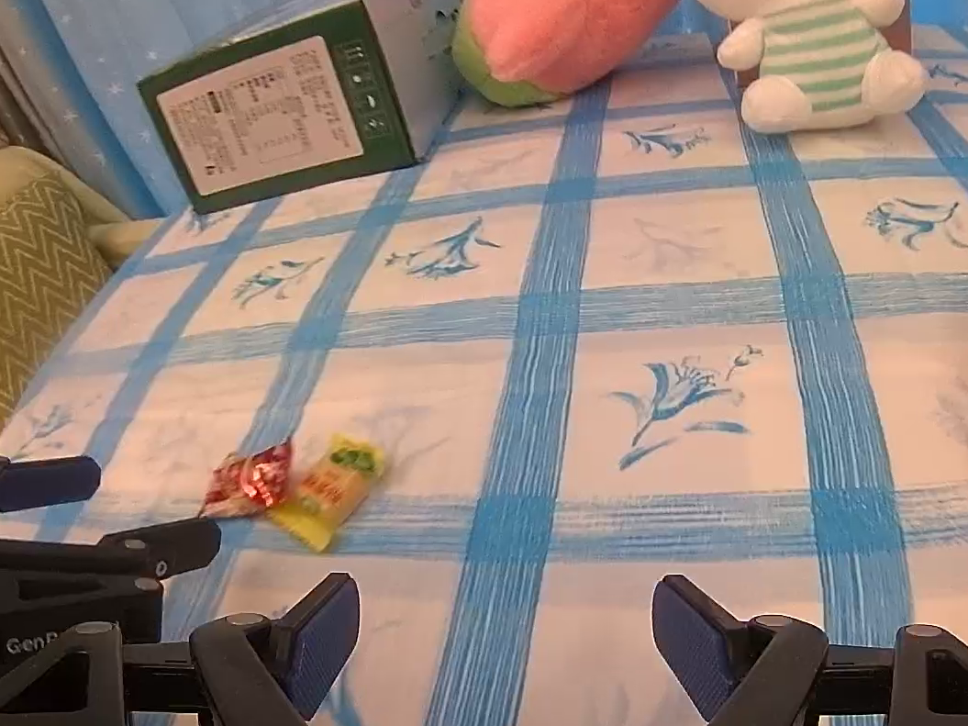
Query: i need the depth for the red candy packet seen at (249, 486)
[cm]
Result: 25.8 cm
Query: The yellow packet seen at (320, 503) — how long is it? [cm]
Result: 4.5 cm
